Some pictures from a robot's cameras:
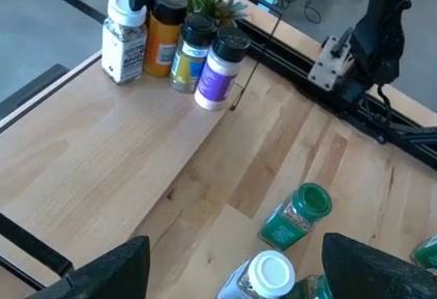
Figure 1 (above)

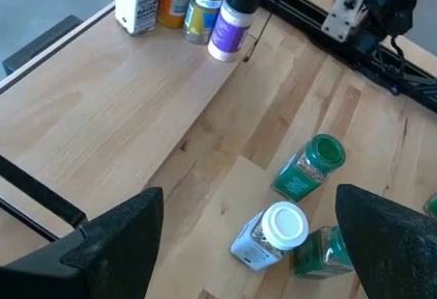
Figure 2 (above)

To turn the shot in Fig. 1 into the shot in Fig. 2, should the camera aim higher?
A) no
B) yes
A
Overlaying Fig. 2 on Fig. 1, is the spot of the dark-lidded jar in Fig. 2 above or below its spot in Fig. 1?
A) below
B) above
B
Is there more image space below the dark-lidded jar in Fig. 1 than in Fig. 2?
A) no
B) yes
A
